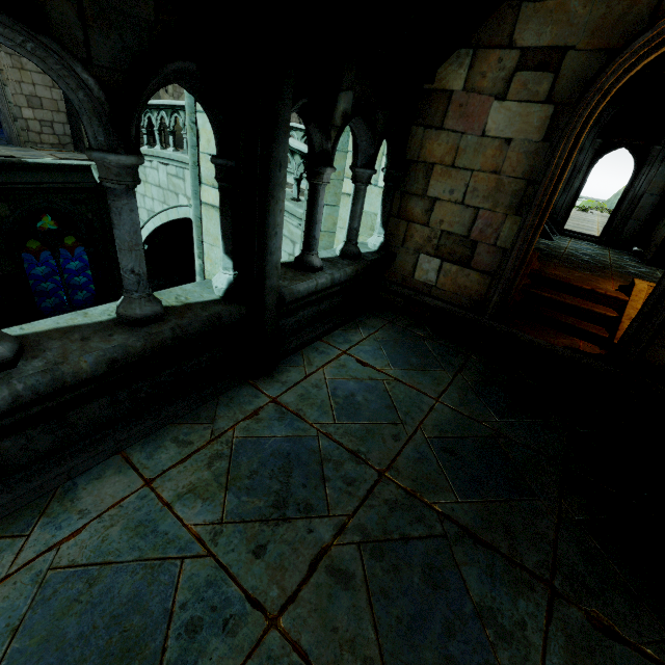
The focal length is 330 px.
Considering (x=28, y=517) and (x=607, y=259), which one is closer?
(x=28, y=517)

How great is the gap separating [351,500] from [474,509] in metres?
1.05

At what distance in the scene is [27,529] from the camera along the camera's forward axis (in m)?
2.20

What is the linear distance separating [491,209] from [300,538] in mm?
4839

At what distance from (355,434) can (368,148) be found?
11.8 feet

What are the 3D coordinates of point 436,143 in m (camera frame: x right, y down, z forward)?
(1.57, -2.84, 5.00)

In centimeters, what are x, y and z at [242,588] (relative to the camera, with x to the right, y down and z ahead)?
(-56, 161, 209)

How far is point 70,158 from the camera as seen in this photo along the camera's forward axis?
10.3 meters

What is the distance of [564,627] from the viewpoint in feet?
7.09

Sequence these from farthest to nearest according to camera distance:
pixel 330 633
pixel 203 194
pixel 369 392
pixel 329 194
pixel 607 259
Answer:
pixel 607 259 → pixel 329 194 → pixel 369 392 → pixel 203 194 → pixel 330 633

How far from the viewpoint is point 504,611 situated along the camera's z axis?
2.19m

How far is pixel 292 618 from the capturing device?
6.55ft

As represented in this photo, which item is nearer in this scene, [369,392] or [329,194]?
[369,392]

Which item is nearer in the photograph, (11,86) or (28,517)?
(28,517)

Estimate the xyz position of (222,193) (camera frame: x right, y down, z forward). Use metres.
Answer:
(-0.99, -1.25, 2.99)

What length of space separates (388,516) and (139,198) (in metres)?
12.2

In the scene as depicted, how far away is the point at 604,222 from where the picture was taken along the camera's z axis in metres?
16.6

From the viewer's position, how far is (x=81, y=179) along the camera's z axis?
415 inches

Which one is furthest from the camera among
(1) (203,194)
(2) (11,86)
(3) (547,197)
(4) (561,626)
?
(2) (11,86)

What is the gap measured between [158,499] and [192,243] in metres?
13.0

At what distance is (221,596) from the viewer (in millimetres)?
2039

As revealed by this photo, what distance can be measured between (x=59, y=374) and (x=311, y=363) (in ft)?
8.48

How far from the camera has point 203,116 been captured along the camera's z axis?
2.95 meters
